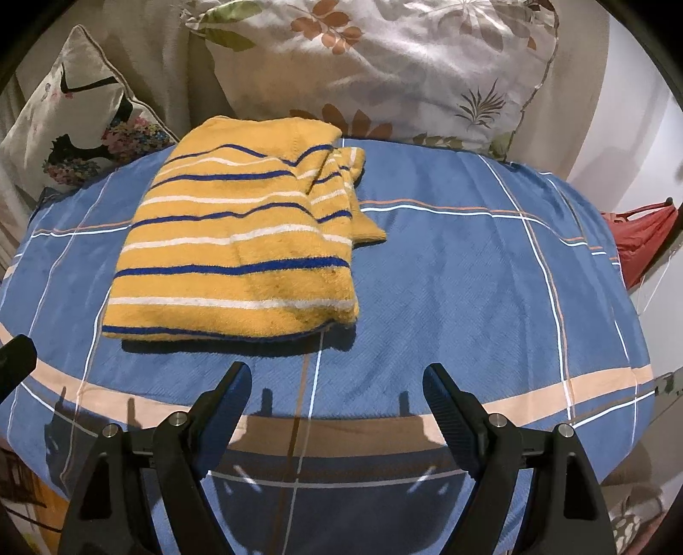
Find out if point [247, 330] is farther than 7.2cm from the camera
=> Yes
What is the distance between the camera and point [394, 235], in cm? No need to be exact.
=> 23cm
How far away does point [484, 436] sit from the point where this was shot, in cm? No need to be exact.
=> 6cm
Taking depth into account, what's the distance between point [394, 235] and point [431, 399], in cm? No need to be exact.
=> 16cm
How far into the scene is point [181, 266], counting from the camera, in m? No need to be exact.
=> 0.15m
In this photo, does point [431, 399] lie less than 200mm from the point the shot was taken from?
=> Yes
